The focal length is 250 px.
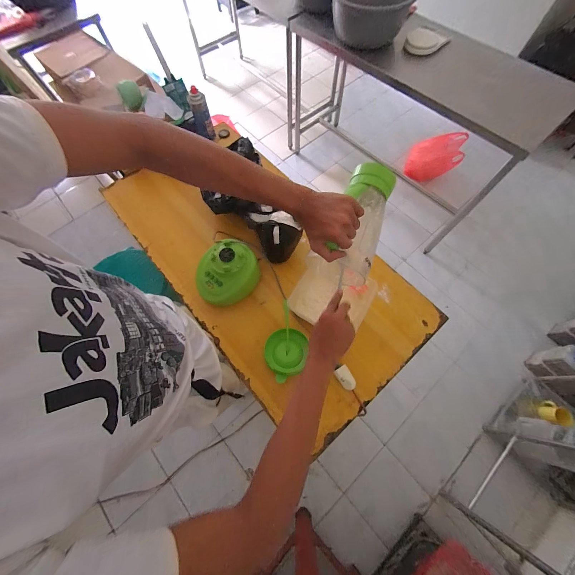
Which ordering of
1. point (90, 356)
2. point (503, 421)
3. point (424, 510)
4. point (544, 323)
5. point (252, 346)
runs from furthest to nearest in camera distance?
point (544, 323) > point (503, 421) > point (424, 510) > point (252, 346) > point (90, 356)

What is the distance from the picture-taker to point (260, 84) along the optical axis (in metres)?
2.10

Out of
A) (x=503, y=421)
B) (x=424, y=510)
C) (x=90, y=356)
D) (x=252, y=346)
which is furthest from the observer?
(x=503, y=421)

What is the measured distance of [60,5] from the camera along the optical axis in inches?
50.31

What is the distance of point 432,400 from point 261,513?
138.2 cm

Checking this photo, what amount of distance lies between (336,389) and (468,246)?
1430 millimetres

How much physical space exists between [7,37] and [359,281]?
1.95 meters

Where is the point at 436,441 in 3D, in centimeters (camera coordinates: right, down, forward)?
(74.0, 76.7, 126.7)

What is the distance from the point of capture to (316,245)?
45.3 cm

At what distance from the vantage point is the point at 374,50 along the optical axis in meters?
1.20

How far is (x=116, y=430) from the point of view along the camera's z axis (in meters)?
0.26

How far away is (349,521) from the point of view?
113.3cm

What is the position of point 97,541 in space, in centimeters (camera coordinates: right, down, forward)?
(-14.9, 19.9, 20.0)

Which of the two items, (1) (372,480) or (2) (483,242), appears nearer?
(1) (372,480)

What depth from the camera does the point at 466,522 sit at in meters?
1.01

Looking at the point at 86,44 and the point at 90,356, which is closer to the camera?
the point at 90,356

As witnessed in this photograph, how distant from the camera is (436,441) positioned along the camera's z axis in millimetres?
1265

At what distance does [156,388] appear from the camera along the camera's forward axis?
1.092 ft

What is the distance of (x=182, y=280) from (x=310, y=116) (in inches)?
67.81

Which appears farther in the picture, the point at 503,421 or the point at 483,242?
the point at 483,242

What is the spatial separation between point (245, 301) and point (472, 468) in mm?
1273

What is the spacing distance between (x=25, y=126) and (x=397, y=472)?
5.188 feet

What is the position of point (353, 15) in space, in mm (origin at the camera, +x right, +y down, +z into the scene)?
(293, -1214, 1134)
